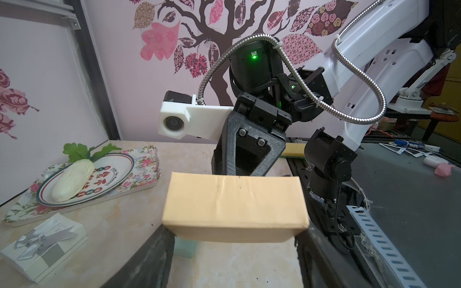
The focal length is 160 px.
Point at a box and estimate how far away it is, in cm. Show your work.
Position in the image: (218, 208)
Endpoints: (164, 205), (307, 211)
Size in the image = √((307 − 164)² + (211 − 205)²) = 143 px
True size ≈ 7.4 cm
Depth = focal length × true size / size in the image = 160 × 7.4 / 143 = 8.3 cm
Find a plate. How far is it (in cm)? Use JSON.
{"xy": [114, 166], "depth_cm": 49.4}
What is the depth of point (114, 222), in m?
0.341
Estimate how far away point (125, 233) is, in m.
0.318
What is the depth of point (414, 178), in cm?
49.5
